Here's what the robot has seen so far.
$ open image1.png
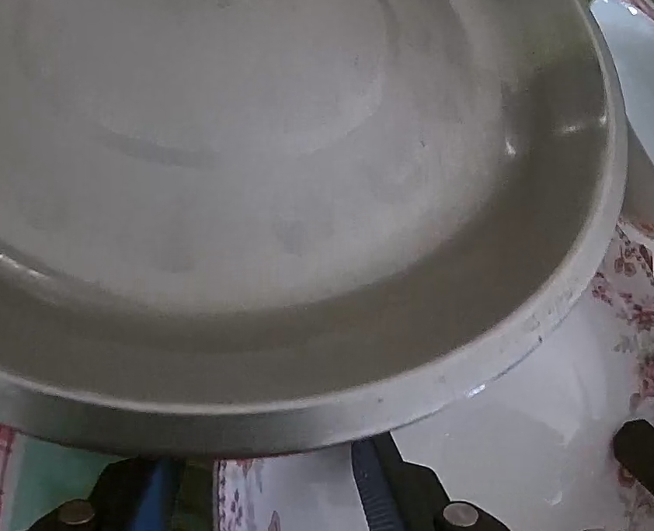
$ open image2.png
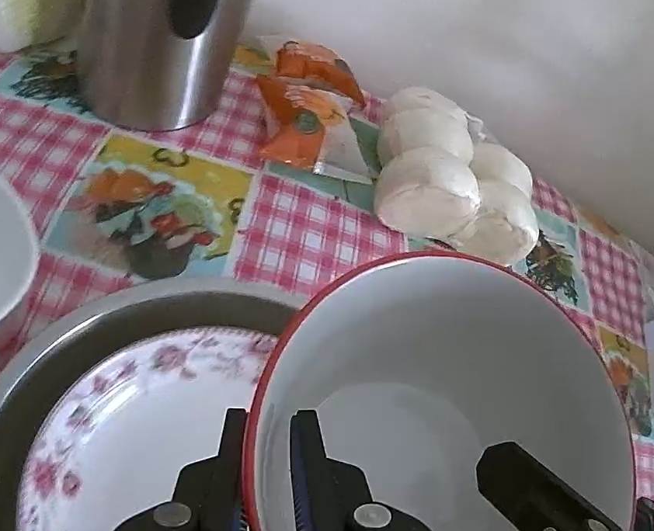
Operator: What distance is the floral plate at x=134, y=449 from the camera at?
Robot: About 19.6 cm.
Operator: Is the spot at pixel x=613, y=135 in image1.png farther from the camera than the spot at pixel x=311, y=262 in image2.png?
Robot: No.
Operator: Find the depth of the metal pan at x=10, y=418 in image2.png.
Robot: About 15.4 cm.
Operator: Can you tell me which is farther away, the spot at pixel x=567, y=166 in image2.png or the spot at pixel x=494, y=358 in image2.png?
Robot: The spot at pixel x=567, y=166 in image2.png.
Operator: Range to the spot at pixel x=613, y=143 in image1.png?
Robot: About 11.0 cm.
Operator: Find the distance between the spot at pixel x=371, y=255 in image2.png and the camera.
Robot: About 35.8 cm.
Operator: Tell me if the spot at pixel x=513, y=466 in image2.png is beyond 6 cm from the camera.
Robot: Yes.
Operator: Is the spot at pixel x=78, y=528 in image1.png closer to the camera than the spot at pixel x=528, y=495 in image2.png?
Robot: Yes.
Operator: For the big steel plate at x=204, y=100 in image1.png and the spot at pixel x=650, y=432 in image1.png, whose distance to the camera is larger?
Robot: The spot at pixel x=650, y=432 in image1.png.
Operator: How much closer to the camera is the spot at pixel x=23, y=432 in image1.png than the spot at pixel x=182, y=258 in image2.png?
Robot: 23.9 cm.
